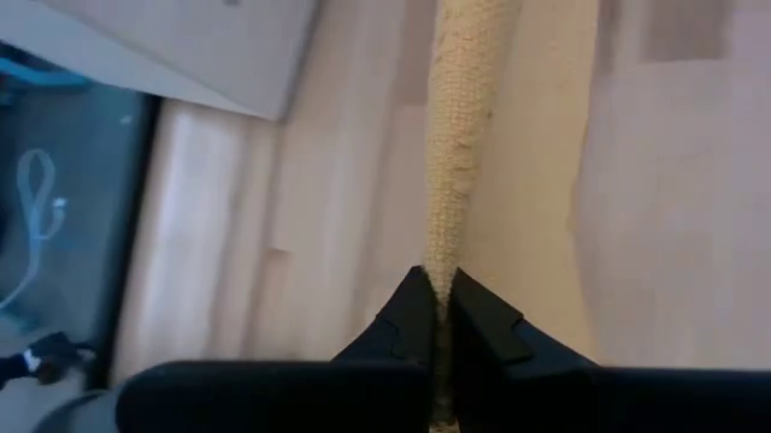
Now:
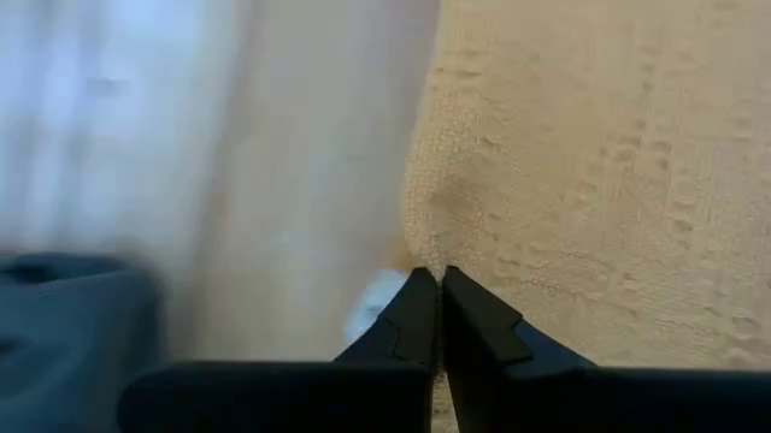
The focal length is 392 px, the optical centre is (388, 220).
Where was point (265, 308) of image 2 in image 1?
hidden
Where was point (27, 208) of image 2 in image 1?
[225, 335]
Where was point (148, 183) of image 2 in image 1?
[310, 317]
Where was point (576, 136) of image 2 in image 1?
[584, 288]
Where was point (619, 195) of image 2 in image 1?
[616, 323]
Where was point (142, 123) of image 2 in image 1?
[305, 278]
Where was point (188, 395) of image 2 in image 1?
on the gripper
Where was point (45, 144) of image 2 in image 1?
[238, 292]
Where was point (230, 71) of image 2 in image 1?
[363, 247]
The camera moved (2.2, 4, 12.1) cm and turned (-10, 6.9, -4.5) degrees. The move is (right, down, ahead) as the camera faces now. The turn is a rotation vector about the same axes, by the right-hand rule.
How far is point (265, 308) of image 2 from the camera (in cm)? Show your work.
Same point in image 1: hidden, so can't triangulate
Estimated depth ≈ 19.5 cm
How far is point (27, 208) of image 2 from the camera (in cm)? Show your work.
Same point in image 1: (225, 335)
Lens distortion: small
Corrected for the turn = (225, 335) rotated by (10, -6.9, 4.5) degrees = (167, 253)
Disparity in x = 167 − 27 = 140 px
Pixels from centre = 167 − 388 = -221 px
Depth = (focal length × move right − pixels from centre × move ahead) / disparity = (392 × 2.2 − (-221) × 12.1) / 140 = (862.4 − (-2674.1)) / 140 = 3536.5 / 140 = 25.3 cm
